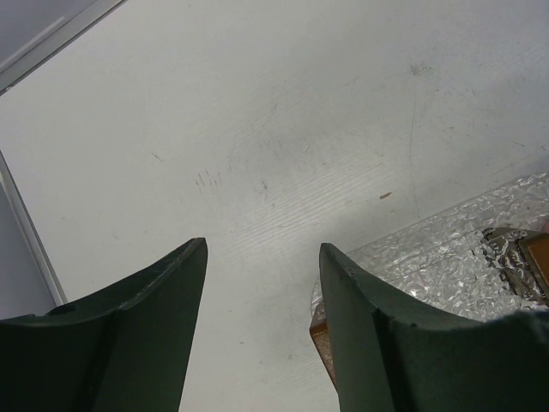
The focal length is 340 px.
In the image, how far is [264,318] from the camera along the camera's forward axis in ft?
1.188

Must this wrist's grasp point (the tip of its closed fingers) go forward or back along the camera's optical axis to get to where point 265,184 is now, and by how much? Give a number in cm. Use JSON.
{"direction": "forward", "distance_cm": 21.5}

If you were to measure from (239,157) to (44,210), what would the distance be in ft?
0.879

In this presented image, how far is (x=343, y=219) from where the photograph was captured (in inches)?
13.62

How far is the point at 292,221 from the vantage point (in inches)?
14.05

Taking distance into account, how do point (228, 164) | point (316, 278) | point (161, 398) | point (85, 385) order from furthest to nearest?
point (228, 164) > point (316, 278) > point (161, 398) > point (85, 385)

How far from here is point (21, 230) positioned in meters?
0.445

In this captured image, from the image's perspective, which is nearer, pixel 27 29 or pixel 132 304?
pixel 132 304

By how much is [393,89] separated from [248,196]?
185 mm

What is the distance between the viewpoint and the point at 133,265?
0.397 metres

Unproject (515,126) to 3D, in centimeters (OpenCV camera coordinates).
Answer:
(22.8, -7.8, 31.4)

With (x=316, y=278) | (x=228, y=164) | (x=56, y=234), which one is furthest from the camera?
(x=56, y=234)

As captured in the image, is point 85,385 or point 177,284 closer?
point 85,385

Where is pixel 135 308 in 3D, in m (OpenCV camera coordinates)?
(-0.032, 0.023, 0.078)

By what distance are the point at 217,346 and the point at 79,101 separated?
1.118ft

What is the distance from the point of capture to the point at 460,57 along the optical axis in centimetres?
32.5

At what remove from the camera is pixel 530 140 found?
1.020 feet

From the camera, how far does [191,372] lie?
14.94 inches

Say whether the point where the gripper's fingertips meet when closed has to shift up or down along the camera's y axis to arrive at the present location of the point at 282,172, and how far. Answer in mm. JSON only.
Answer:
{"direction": "up", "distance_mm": 57}

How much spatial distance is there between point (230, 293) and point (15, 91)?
1.272 feet

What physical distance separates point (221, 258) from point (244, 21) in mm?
264

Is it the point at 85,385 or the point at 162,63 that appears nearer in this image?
the point at 85,385

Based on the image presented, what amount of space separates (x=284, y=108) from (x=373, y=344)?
1.059 feet

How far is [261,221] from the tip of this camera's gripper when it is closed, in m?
0.215

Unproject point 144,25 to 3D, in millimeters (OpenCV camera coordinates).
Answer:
(-153, -220, 399)

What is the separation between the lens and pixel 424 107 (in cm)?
33.1

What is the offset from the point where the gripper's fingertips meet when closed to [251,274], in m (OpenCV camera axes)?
(-0.018, 0.053, 0.216)
